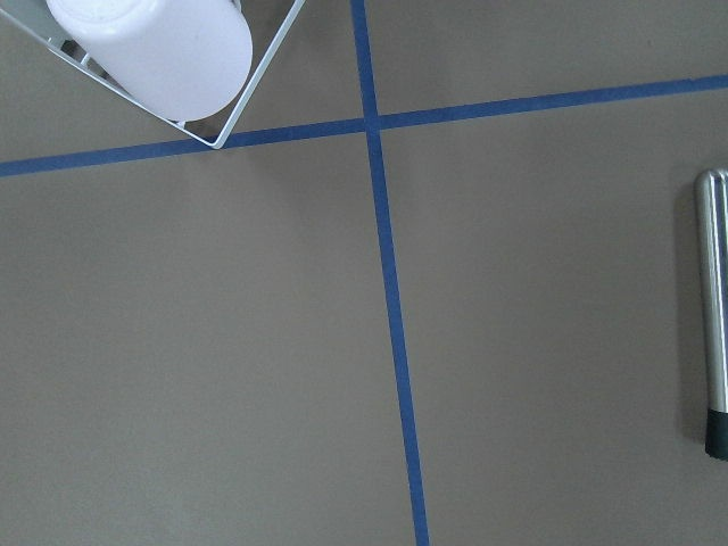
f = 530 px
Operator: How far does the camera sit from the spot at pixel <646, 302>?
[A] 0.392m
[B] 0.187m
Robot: [A] 0.392m
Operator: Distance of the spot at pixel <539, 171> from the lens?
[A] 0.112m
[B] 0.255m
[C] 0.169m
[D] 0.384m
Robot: [D] 0.384m
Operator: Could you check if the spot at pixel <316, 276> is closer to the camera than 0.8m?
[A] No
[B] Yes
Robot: [B] Yes
